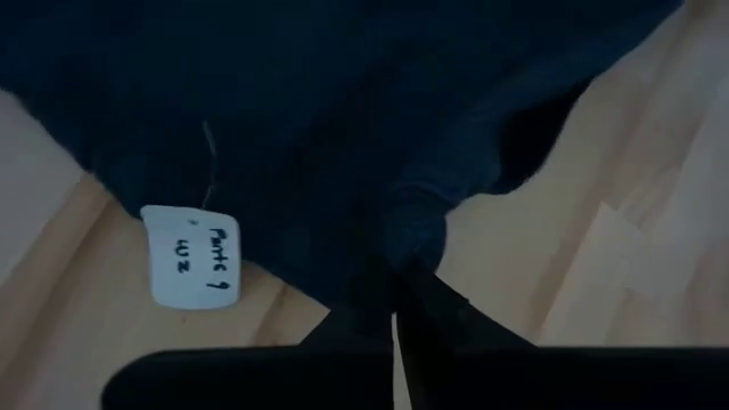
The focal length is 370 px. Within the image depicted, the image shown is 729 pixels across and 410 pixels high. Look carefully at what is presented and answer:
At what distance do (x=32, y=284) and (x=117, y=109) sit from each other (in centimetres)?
7.5

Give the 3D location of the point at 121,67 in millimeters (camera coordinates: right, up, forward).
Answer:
(-100, 58, 149)

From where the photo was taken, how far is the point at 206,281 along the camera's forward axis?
0.150m

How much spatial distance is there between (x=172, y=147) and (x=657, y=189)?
0.910ft

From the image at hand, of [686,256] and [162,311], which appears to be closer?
[162,311]

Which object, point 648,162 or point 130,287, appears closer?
point 130,287

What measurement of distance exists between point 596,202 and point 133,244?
0.242m

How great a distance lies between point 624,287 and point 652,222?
46 mm

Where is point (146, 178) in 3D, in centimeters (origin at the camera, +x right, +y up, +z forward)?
(-9.0, 1.3, 15.0)

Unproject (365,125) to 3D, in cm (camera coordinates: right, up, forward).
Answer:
(-0.1, 3.9, 17.2)

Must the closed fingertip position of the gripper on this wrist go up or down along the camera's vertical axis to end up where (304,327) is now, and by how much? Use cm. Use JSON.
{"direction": "down", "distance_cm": 3.5}

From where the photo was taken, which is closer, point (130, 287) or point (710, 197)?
point (130, 287)

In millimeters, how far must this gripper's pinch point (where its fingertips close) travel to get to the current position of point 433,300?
35

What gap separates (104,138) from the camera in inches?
5.77

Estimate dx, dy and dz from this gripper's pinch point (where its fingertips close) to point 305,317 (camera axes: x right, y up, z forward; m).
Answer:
(-0.039, -0.031, 0.060)

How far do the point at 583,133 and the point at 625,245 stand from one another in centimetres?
7.4

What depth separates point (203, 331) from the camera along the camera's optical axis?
0.157 m

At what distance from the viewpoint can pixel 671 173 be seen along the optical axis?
0.771ft

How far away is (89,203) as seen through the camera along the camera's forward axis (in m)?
0.145

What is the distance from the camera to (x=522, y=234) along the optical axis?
0.203 metres

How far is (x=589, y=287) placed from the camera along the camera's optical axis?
21.6 cm

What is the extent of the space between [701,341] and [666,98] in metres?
0.161

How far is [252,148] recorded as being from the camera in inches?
6.39

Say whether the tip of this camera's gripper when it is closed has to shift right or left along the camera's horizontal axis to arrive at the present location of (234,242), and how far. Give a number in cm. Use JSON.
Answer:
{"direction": "left", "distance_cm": 6.4}

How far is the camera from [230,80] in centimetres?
15.9
